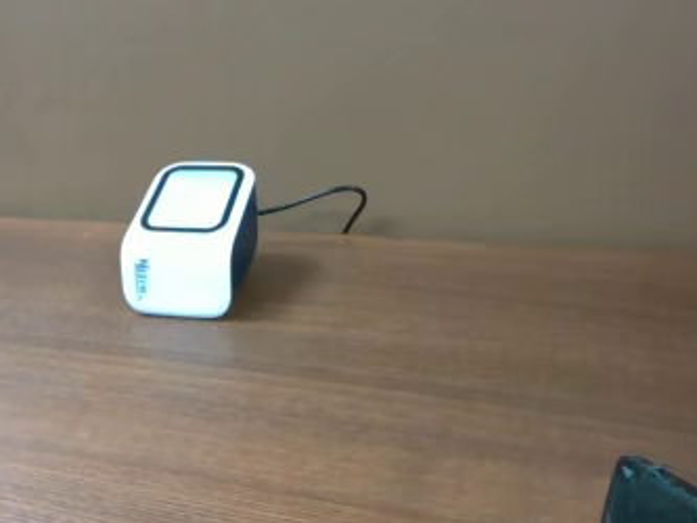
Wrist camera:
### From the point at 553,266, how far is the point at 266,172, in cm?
27.8cm

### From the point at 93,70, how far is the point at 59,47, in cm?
4.0cm

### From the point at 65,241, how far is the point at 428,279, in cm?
36.0cm

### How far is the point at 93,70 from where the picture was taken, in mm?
647mm

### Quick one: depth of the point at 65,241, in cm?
65.6cm

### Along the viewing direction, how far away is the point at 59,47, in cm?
64.1cm

